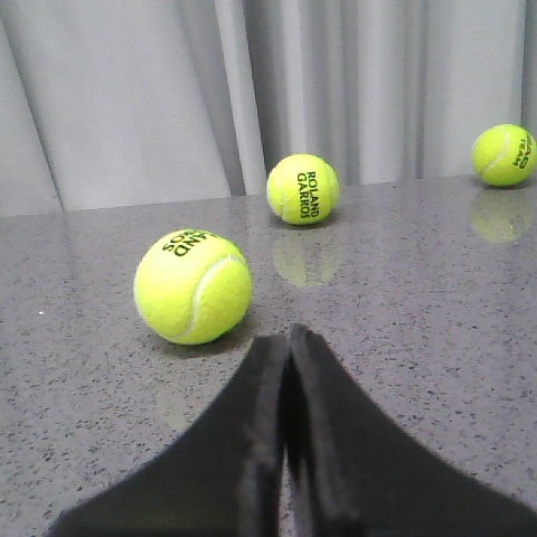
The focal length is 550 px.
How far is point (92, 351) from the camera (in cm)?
33.8
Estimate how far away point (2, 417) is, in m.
0.282
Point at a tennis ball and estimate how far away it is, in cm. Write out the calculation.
Position in the image: (191, 280)
Edge pixels: (133, 286), (251, 286)
Size in pixels = 251 - 133 = 118 px
True size ≈ 6.8 cm
Distance from the camera = focal length × true size / size in pixels = 550 × 6.8 / 118 = 31.7 cm
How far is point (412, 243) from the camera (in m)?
0.465
